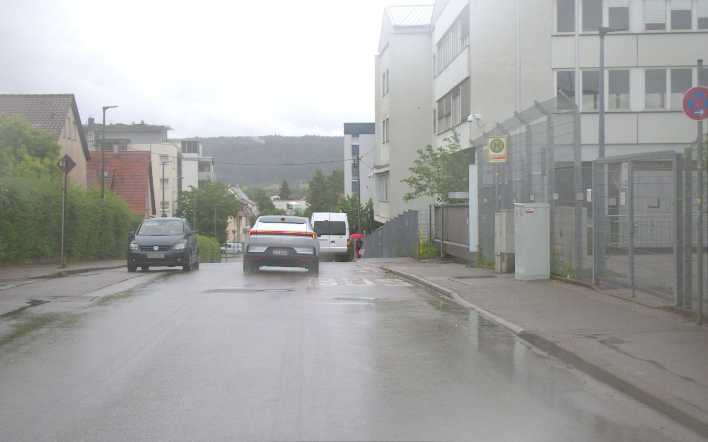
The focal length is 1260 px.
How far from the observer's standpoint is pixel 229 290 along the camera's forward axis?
23630mm

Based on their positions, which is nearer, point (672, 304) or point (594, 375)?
point (594, 375)

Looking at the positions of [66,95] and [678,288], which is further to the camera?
[66,95]

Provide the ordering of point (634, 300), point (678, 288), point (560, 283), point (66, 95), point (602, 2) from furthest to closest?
point (66, 95) → point (602, 2) → point (560, 283) → point (634, 300) → point (678, 288)

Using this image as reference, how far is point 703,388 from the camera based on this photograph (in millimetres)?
10302

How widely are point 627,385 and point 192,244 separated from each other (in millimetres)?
26108

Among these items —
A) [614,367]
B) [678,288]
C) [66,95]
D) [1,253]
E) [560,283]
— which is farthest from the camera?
[66,95]

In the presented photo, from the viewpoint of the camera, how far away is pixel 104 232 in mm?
47536

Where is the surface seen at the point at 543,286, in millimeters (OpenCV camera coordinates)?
(3485, 1272, 22977)

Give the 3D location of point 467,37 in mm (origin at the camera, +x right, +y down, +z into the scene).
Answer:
(6008, -9238, 65602)

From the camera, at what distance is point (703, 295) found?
53.4 feet

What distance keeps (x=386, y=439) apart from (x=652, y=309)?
10230 millimetres

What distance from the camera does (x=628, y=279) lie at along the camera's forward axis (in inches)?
797

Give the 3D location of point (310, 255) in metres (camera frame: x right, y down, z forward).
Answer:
(-1.04, 0.97, 31.86)

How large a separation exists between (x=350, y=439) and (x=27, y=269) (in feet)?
78.7

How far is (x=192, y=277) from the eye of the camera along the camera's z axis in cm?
3572

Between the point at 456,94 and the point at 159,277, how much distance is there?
125 ft

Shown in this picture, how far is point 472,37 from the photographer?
63.2 meters

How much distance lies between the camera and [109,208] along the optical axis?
48454 mm

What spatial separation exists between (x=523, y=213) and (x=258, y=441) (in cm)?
2071

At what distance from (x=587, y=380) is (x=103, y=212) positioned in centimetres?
3735

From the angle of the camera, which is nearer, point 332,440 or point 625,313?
point 332,440

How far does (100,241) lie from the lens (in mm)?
47565
